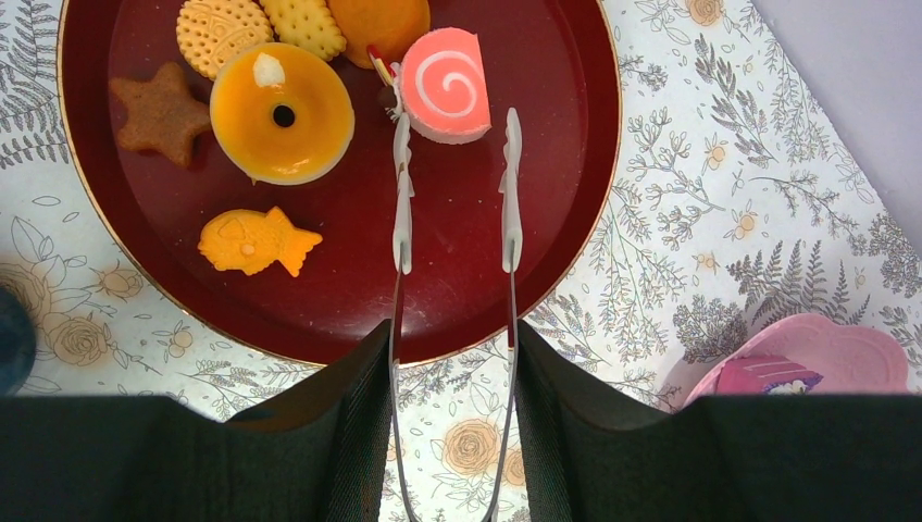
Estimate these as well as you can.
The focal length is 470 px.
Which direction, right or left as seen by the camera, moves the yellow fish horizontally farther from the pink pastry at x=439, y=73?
Left
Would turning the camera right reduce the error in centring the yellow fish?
No
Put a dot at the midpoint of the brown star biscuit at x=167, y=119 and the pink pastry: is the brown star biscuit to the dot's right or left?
Left
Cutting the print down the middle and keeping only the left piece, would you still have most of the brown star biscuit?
Yes
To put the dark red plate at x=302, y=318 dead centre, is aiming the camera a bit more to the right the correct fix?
No
